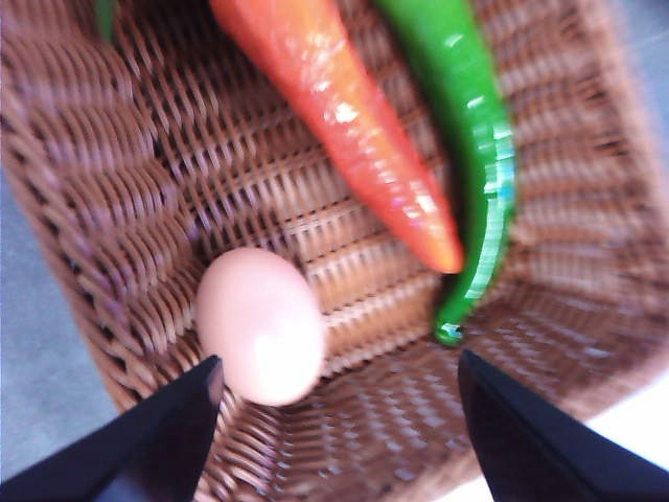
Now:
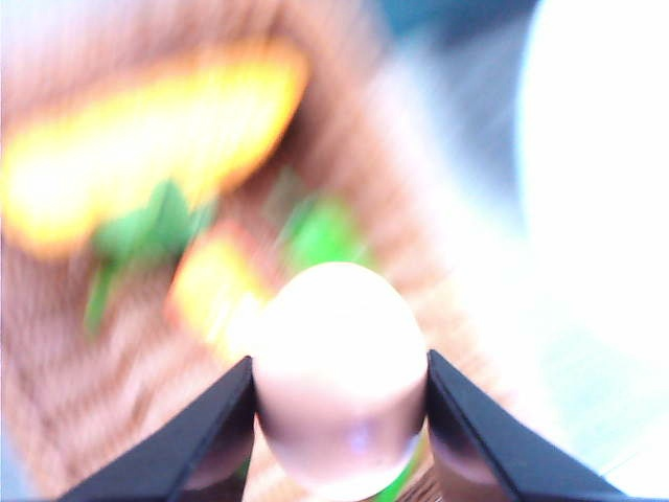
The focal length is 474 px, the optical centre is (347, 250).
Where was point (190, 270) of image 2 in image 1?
out of view
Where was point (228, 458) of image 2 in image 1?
on the gripper
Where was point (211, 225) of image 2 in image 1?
out of view
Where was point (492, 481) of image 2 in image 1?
on the gripper
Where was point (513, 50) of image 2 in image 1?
out of view
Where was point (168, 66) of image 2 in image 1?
out of view
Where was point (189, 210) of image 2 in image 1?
out of view
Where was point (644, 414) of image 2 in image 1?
out of view
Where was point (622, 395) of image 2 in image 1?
out of view
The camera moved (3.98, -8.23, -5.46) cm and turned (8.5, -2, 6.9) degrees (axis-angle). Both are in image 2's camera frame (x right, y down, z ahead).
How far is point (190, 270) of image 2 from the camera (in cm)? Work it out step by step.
Match in image 1: out of view, so can't triangulate
Depth by eye: about 21.9 cm
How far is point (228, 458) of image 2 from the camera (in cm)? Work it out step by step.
Match in image 1: it moves with the camera, so can't triangulate
Depth by eye: about 7.6 cm
